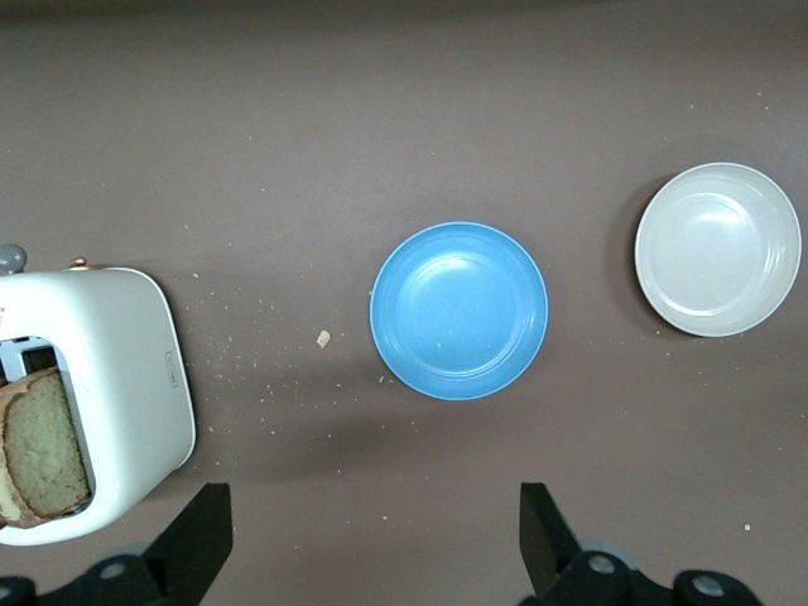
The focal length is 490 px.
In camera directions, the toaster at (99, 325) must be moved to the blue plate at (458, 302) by 31 cm to the right, 2 cm up and 15 cm forward.
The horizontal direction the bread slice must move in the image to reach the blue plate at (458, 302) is right.
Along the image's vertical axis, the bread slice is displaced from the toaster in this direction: down.
